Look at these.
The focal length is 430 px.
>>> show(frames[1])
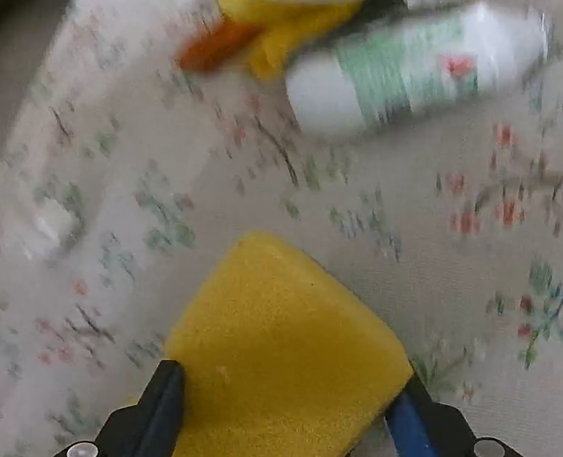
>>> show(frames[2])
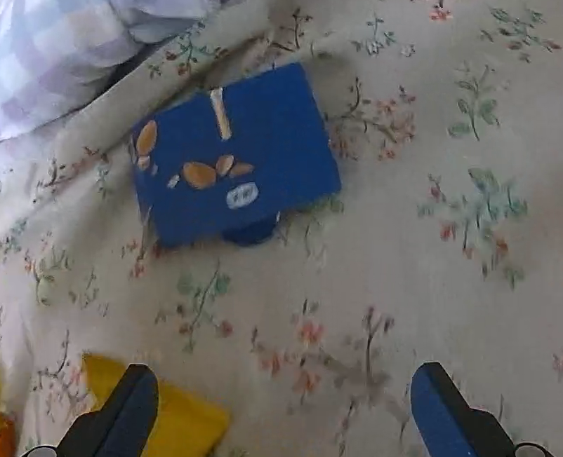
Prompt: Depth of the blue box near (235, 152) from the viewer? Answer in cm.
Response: 19.6

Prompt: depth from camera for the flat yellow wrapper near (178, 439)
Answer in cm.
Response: 15.6

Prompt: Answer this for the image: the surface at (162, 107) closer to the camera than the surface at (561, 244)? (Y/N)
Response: N

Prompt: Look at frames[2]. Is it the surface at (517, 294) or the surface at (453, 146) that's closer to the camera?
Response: surface at (517, 294)

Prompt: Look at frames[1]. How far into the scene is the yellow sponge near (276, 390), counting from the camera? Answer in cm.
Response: 10.4

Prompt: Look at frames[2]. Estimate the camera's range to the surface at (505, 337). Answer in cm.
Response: 13.8

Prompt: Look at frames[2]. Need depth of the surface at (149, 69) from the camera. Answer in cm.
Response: 20.5

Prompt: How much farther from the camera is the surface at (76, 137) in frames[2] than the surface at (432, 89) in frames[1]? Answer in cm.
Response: 5.9

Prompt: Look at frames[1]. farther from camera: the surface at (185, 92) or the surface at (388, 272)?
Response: surface at (185, 92)

